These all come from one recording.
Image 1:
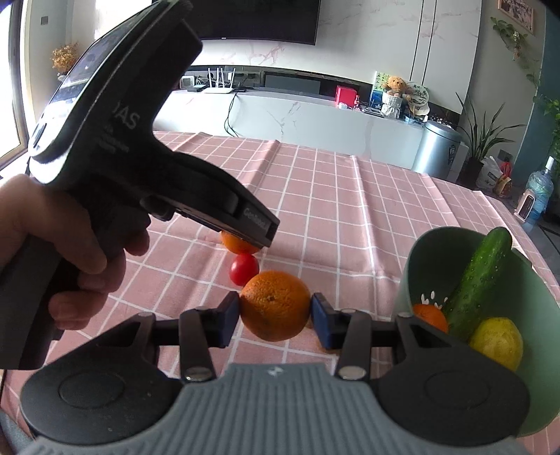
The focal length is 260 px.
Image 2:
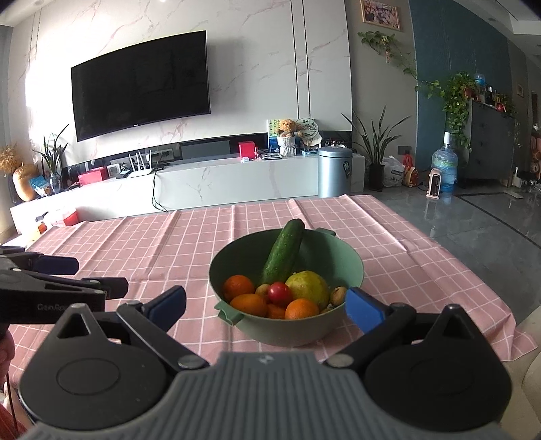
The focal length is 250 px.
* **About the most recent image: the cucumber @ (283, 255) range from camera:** 34.7 centimeters
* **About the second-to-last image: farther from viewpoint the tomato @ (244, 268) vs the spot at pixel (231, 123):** The spot at pixel (231, 123)
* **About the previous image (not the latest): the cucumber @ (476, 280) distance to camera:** 16.7 centimeters
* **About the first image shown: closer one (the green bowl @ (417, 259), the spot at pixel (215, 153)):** The green bowl @ (417, 259)
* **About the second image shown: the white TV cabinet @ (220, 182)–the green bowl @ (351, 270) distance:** 162.5 centimeters
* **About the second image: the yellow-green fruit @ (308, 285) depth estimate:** 30.5 centimeters
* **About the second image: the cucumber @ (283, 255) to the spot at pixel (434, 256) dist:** 32.7 centimeters
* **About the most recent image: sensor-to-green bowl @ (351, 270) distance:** 32.8 centimeters
